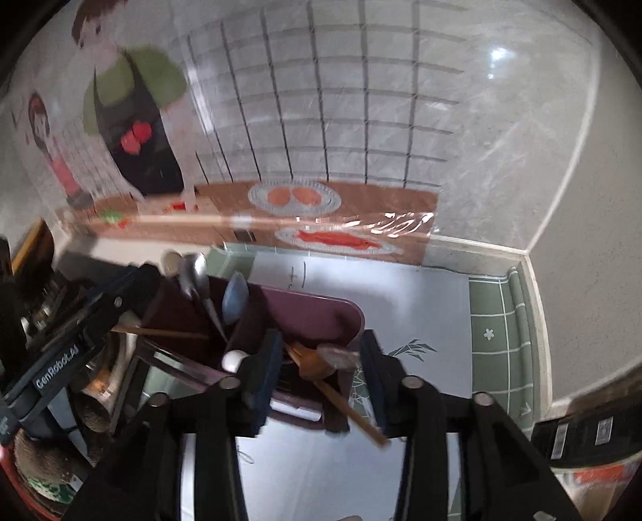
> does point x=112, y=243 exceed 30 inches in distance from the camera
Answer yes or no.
no
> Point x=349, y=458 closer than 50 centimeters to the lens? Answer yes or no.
yes
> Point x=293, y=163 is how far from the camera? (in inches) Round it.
The camera is 10 inches from point x=293, y=163.
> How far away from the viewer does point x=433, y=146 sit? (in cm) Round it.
Looks like 19 centimeters.
